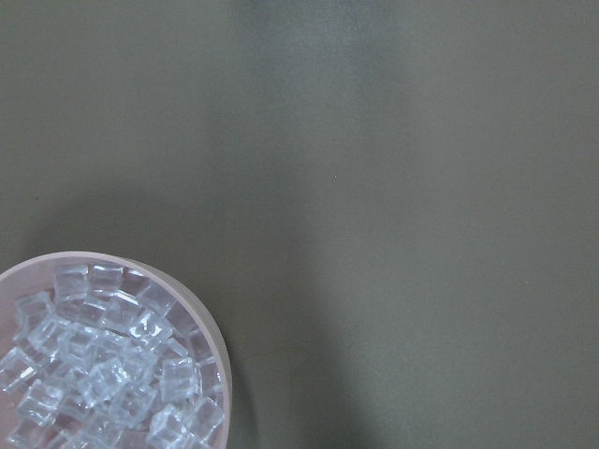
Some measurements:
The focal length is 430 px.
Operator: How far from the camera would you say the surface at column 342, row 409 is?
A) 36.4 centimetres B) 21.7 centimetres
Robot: A
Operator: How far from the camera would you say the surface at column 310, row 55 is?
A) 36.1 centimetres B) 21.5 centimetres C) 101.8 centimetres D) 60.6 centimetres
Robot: A
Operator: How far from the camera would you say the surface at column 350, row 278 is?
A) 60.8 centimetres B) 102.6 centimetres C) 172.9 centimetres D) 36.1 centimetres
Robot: D
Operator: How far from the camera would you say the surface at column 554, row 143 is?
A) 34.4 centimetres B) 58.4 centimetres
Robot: A
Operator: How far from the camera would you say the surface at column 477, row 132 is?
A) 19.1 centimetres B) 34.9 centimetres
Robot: B
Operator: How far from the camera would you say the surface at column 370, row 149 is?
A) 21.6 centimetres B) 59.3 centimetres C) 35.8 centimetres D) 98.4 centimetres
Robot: C
